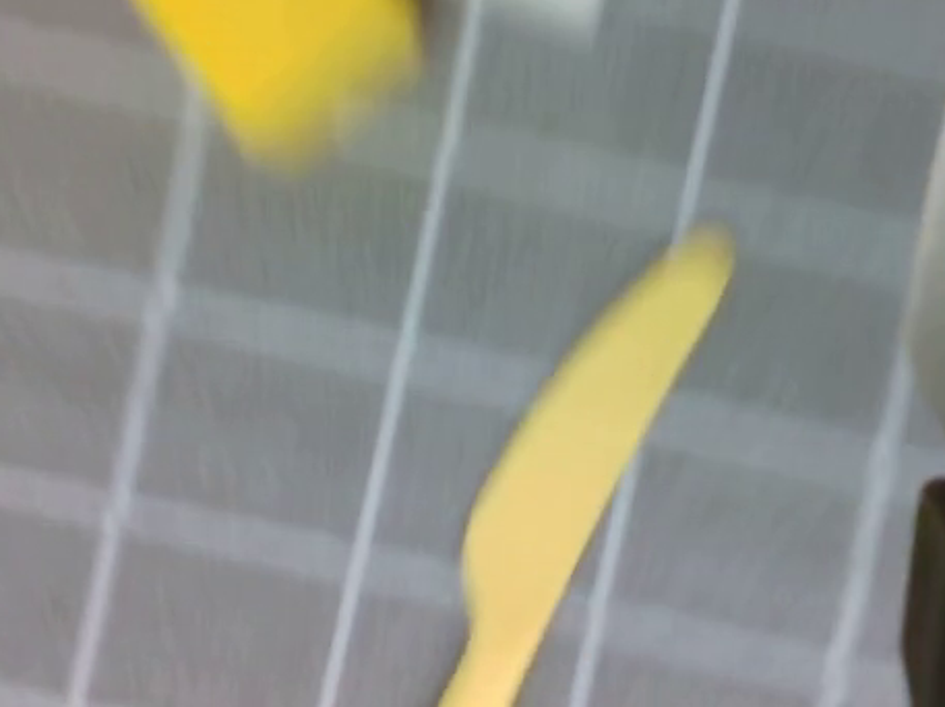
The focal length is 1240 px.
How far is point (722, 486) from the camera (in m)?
0.27
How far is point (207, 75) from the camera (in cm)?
23.1
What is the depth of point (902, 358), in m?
0.27
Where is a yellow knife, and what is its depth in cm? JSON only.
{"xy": [536, 511], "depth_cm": 26.1}
